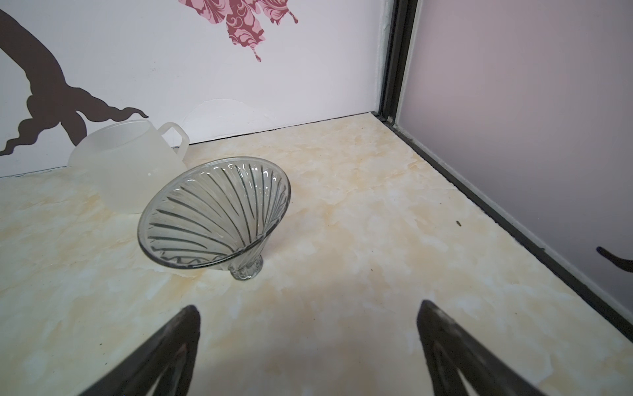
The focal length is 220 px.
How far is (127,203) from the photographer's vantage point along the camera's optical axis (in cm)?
27.9

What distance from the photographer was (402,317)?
17.7 centimetres

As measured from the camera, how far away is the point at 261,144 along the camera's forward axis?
40.0cm

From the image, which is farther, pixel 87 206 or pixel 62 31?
pixel 62 31

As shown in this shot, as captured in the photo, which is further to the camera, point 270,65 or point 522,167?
point 270,65

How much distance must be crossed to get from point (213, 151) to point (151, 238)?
262 millimetres

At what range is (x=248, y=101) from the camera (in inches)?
17.65

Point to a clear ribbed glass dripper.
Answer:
(216, 214)

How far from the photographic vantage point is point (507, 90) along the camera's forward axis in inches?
10.72

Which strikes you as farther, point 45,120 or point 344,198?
point 45,120

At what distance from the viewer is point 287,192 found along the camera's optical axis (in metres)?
0.172

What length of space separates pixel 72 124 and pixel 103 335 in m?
0.402

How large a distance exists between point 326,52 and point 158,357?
48.2 cm

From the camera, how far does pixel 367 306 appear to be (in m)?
0.185

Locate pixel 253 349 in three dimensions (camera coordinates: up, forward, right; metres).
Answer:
(-0.115, 0.169, -0.041)

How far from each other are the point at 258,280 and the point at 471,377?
0.174 meters

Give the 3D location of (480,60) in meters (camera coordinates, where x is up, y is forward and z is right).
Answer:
(0.160, 0.297, 0.233)

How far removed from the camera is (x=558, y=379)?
144 millimetres

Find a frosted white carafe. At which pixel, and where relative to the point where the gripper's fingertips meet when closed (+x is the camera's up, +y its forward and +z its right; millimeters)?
[126,164], offset (75, 158, -204)
